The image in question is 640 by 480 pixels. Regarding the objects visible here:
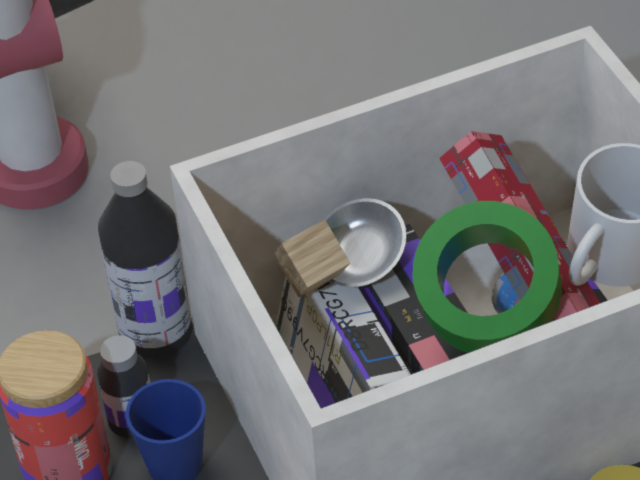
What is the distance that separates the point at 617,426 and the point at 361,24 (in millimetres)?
637

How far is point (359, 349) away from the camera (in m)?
1.507

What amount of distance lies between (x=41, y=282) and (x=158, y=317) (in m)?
0.168

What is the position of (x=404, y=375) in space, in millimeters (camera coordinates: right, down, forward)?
(70, 113, 1493)

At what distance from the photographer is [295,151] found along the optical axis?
1534 mm

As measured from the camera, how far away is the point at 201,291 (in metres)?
1.558

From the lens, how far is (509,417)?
141.2 centimetres

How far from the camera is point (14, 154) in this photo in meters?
1.757

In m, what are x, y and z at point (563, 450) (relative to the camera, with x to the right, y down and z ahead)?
(0.201, 0.173, 1.480)

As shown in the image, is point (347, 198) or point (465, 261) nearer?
point (347, 198)

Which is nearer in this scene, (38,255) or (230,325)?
(230,325)

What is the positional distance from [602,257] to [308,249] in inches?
9.61

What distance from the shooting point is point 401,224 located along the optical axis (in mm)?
1550

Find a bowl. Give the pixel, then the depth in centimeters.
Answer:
[367,239], 157.4 centimeters

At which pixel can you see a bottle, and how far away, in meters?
[144, 265], 1.554 meters

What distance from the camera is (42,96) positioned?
172.1cm

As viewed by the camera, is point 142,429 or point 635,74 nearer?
point 142,429

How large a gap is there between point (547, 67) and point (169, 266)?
0.378 m

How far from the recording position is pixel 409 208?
1.647 metres
